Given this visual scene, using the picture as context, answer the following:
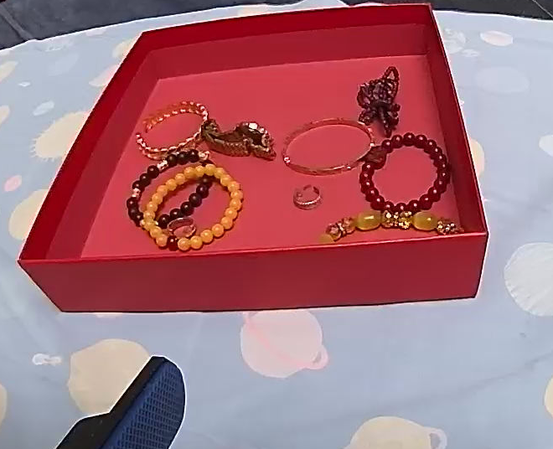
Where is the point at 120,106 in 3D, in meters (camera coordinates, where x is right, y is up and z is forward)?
(-0.122, 0.087, 0.377)

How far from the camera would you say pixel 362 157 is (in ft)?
1.068

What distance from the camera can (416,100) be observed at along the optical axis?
36.0cm

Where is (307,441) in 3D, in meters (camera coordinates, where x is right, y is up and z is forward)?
(0.011, -0.096, 0.216)

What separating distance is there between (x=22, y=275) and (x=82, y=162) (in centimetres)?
8.6

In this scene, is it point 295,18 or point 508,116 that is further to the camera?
point 295,18

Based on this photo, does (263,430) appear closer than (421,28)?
Yes

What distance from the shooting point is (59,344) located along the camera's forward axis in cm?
27.9

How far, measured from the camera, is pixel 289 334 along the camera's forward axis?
25.6cm

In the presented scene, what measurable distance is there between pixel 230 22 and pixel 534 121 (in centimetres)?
24.7

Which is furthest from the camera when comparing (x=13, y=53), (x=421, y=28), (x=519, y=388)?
(x=13, y=53)

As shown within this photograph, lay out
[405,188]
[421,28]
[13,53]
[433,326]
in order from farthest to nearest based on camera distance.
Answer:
[13,53]
[421,28]
[405,188]
[433,326]

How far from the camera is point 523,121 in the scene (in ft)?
1.081

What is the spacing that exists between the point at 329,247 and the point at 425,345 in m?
0.068

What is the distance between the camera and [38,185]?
1.266ft

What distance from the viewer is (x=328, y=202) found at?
0.311 meters

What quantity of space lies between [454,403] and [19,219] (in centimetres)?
32.3

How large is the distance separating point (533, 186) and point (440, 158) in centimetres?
6.0

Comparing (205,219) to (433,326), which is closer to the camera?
(433,326)

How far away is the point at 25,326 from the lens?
29.2 cm

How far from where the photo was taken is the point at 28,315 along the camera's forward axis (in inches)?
11.70

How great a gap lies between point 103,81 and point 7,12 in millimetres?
759

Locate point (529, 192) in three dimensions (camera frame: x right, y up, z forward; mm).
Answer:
(150, 19, 285)
